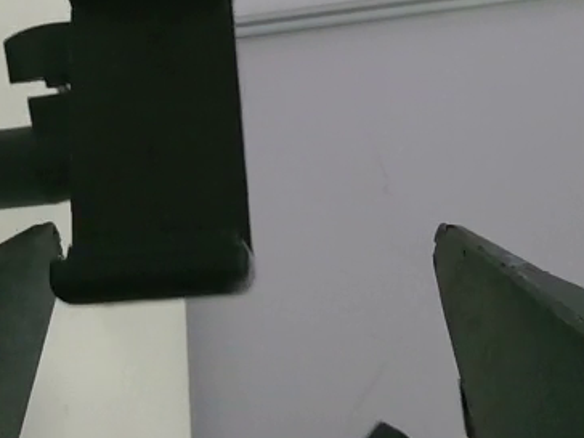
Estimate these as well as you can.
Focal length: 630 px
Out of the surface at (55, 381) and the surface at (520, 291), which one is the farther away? The surface at (55, 381).
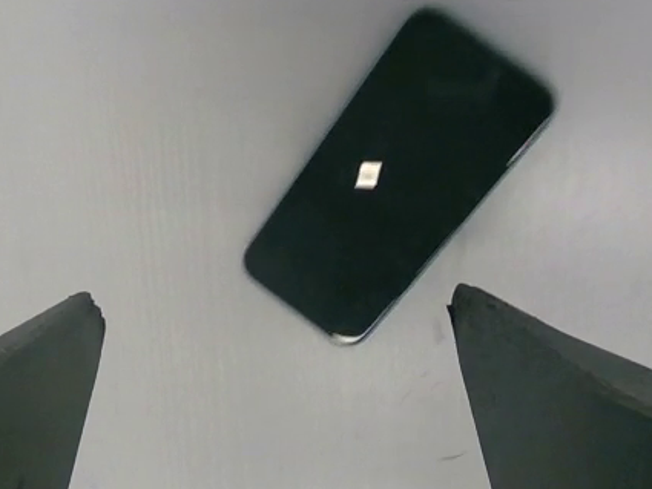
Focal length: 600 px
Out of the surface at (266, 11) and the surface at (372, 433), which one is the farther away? The surface at (372, 433).
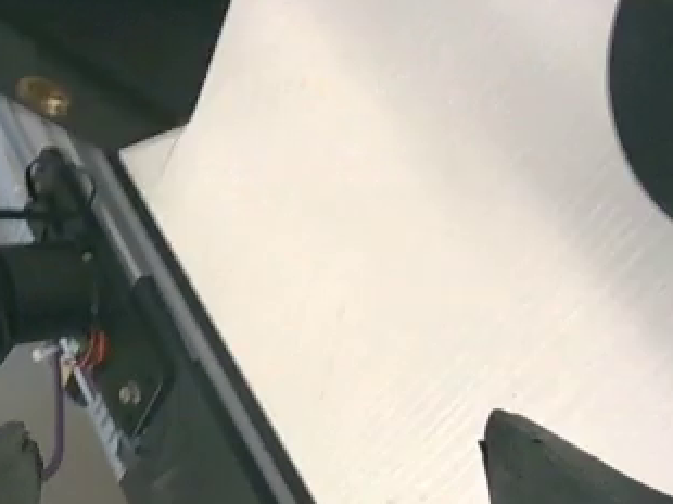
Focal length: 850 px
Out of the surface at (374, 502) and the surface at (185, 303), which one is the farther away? The surface at (185, 303).
